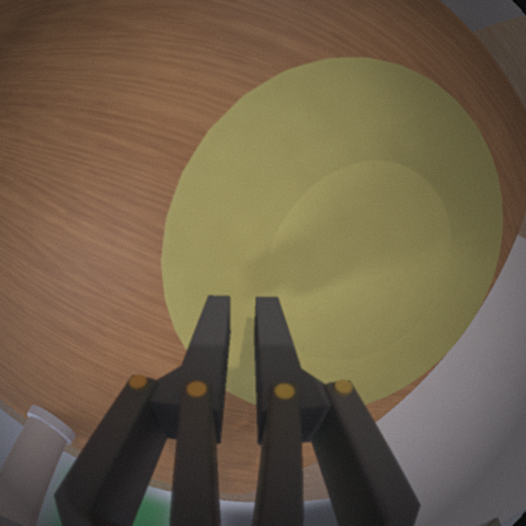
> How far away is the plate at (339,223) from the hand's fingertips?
64 mm
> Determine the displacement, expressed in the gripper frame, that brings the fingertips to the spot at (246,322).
Right: 2 mm, down: 16 mm, forward: 18 mm
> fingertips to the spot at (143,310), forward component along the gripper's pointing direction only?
26 mm
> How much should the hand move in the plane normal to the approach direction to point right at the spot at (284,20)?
Right: 20 mm, up: 144 mm
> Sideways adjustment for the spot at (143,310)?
Left: 61 mm
